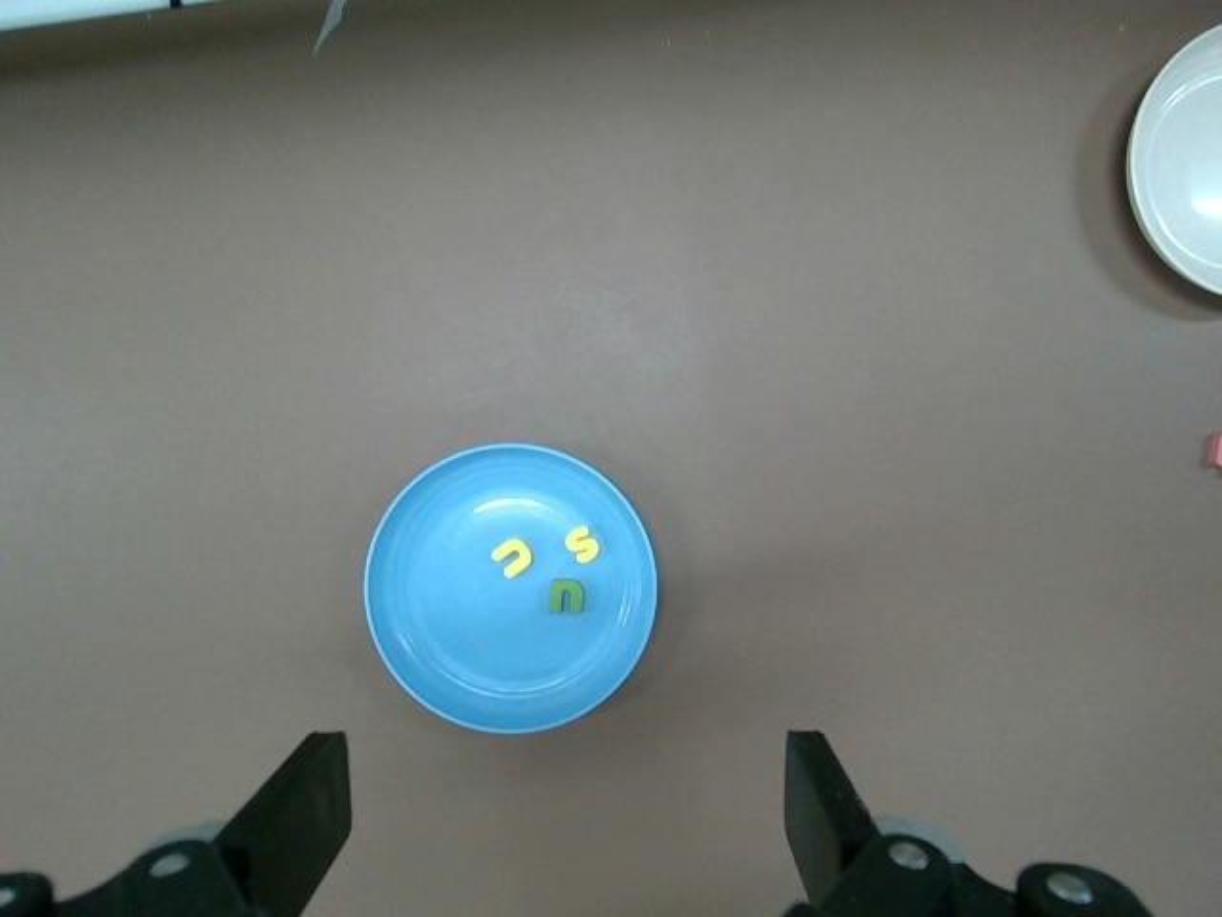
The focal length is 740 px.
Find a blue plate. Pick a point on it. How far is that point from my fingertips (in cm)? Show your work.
Where the fingertips would meet: at (570, 746), depth ≈ 16.4 cm
Blue plate: at (510, 572), depth ≈ 51.4 cm
Ahead = object depth − fingertip depth = 51.4 − 16.4 = 35.0 cm
Right of the fingertips ≈ -6.3 cm
Down from the fingertips ≈ 1.1 cm
Total distance = √(ahead² + right² + down²) = √(35.0² + (-6.3)² + 1.1²) = 35.6 cm
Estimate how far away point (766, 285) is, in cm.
52.6
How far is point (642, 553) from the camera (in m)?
0.51
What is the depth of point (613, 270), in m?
0.52
